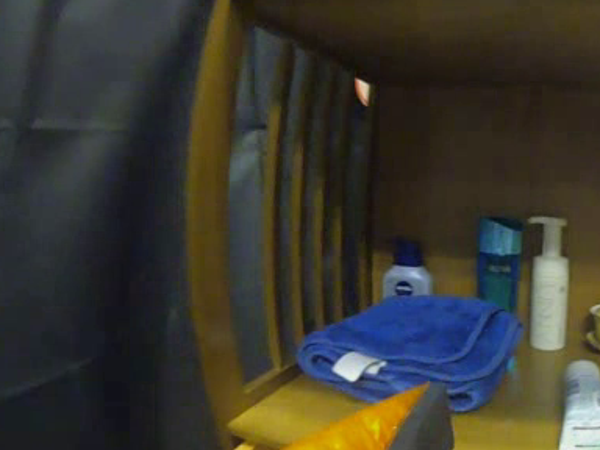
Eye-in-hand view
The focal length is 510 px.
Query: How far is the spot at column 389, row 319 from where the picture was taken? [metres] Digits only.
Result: 0.497
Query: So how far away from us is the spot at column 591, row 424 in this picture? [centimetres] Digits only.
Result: 32.7
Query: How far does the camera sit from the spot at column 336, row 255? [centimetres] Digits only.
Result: 58.1
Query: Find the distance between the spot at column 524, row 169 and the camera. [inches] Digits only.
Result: 22.7
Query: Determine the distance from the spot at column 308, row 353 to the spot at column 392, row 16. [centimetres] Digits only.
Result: 34.7
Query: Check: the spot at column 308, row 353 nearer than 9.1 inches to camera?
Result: No.
